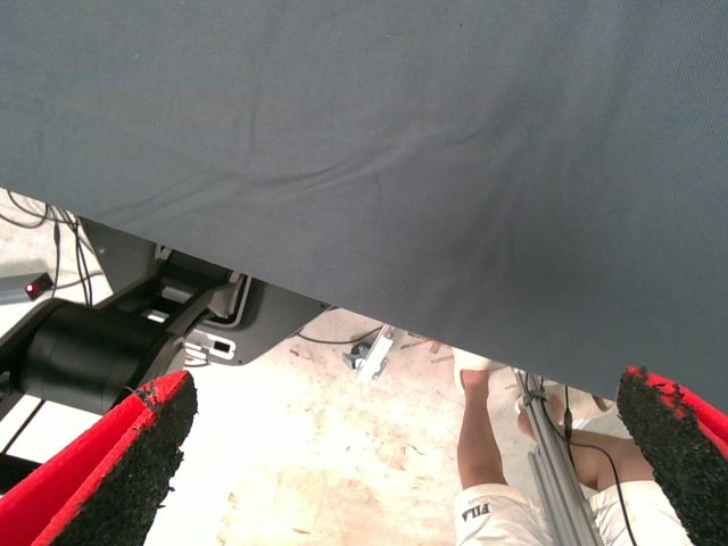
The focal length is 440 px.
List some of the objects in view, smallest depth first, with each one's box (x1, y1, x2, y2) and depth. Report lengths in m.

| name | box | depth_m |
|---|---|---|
| silver metal bracket | [184, 329, 237, 363] | 0.976 |
| grey power strip | [0, 272, 53, 305] | 1.169 |

